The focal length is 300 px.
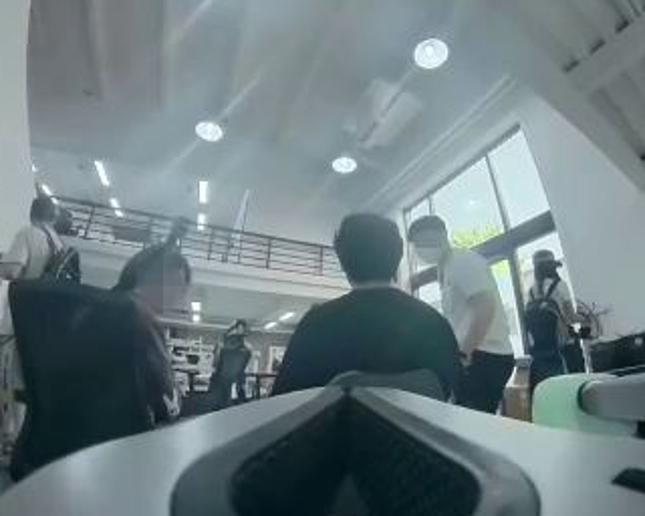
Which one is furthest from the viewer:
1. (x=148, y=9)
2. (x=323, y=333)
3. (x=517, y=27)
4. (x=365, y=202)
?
(x=365, y=202)

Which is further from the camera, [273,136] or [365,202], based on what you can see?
[365,202]

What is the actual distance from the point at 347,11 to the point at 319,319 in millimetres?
4731

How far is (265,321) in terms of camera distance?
656.8cm

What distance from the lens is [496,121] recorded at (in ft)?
14.284

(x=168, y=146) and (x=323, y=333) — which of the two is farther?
(x=168, y=146)

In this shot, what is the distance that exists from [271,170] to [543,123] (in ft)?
17.125

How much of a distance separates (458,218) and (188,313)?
18.773ft

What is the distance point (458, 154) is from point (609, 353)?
14.164 feet

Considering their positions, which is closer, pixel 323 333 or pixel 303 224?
pixel 323 333

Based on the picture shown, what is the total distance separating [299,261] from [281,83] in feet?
12.254

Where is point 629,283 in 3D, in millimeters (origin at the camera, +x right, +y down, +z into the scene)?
(3308, 334, 2354)

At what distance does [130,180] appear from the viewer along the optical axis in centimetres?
588.4

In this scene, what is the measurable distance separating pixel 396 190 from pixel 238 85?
3.909m

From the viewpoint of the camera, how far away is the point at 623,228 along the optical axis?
2.460m

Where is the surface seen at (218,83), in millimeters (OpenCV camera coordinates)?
(-1908, -3080, 4833)

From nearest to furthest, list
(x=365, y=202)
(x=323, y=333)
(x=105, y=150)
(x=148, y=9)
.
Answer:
(x=323, y=333) < (x=148, y=9) < (x=105, y=150) < (x=365, y=202)

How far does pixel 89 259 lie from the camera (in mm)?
4921

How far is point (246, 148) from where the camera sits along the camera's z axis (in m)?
5.945

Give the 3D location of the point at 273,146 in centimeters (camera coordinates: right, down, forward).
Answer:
(-104.4, -229.7, 599.4)

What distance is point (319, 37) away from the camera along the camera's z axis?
4.099 metres

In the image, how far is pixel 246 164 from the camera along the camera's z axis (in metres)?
6.209

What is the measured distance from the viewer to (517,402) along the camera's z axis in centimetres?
309.2
